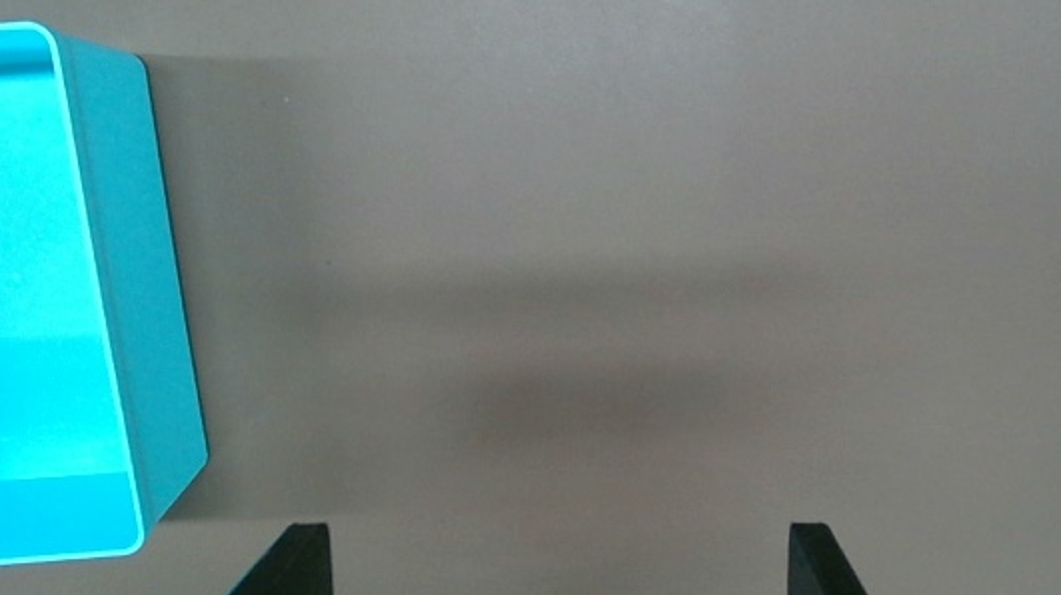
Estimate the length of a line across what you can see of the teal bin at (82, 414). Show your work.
True span ≈ 32.3 cm
Edge pixels: (86, 42), (86, 556)
Span in pixels = 556 − 42 = 514 px
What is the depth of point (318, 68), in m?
0.531
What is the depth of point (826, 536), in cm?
14.0
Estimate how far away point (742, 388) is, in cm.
57.9
